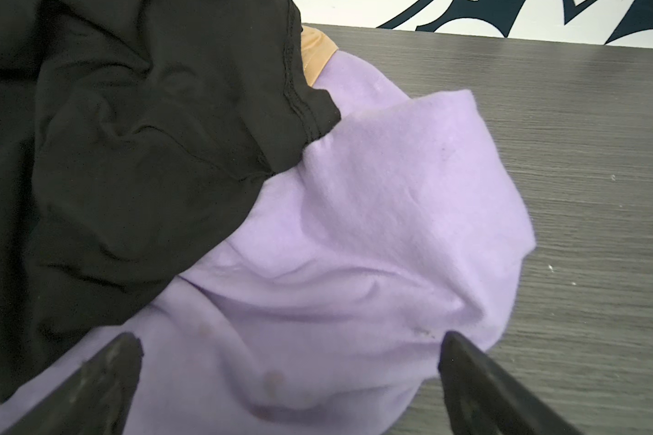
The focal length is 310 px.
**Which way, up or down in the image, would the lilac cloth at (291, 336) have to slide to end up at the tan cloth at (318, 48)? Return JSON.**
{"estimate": "up"}

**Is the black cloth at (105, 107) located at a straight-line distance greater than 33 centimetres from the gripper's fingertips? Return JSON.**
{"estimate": false}

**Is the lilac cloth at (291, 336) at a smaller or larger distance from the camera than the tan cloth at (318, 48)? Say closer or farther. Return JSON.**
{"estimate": "closer"}

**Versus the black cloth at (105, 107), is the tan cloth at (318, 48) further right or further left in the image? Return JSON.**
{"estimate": "right"}

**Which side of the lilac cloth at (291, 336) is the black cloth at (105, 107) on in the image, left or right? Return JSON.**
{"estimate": "left"}

